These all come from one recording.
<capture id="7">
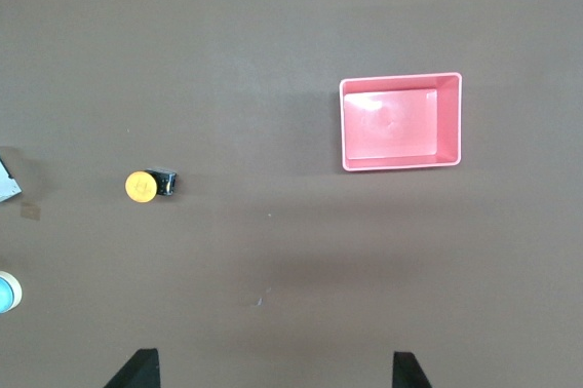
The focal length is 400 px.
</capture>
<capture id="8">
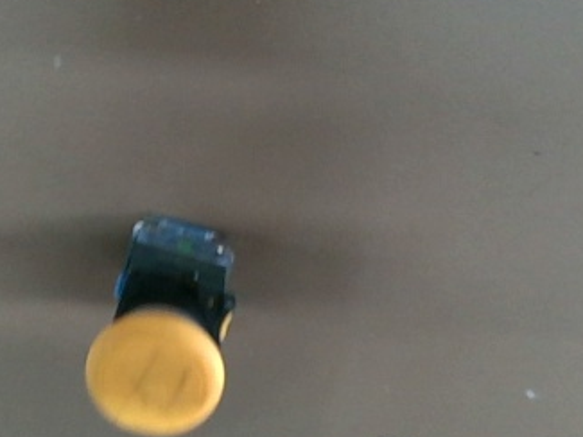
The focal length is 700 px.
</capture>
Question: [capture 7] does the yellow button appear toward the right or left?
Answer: Left.

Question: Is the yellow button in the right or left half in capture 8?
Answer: Left.

